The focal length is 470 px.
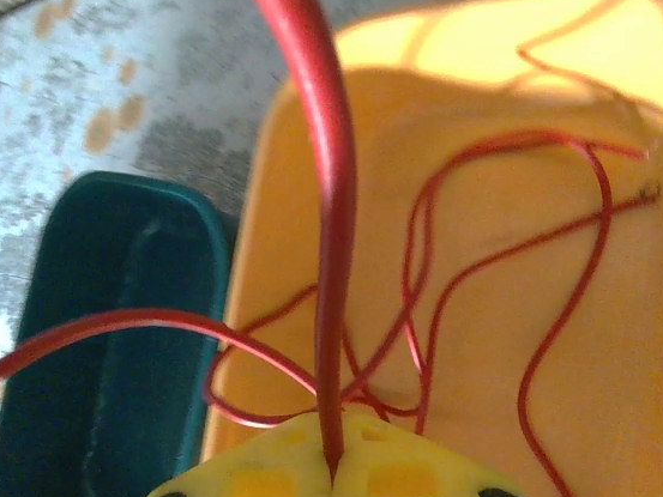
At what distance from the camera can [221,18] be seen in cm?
32.6

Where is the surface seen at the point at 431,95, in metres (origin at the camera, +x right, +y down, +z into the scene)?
(0.046, -0.070, 0.216)

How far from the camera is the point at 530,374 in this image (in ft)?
0.61

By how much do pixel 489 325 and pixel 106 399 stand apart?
267mm

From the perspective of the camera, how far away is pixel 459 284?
209 millimetres

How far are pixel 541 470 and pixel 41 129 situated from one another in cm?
48.2

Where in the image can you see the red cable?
(327,214)

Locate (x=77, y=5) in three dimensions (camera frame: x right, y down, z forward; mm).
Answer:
(-238, -228, 436)

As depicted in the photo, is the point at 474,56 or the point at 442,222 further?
the point at 442,222

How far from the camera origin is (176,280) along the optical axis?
11.96 inches

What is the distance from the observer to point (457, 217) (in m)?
0.21

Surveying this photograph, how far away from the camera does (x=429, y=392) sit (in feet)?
0.68

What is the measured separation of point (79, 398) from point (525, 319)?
0.949 feet

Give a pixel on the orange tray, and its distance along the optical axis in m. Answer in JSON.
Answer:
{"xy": [648, 368], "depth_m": 0.166}

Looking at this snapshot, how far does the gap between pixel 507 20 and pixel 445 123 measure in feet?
0.21

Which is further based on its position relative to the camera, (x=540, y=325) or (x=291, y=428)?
(x=540, y=325)

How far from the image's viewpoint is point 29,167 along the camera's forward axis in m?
0.44

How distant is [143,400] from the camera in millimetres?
305

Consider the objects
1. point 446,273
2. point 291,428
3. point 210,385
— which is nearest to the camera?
point 291,428
